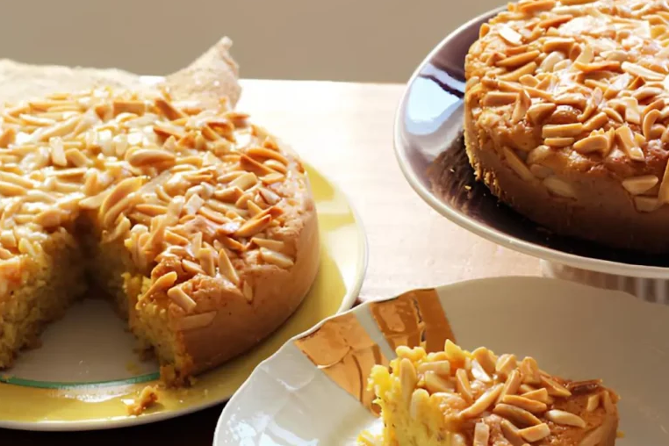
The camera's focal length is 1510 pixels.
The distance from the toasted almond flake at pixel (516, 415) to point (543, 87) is 14 centimetres.
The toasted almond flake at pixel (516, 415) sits 55 centimetres from the camera.
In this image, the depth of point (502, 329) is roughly 62 centimetres.
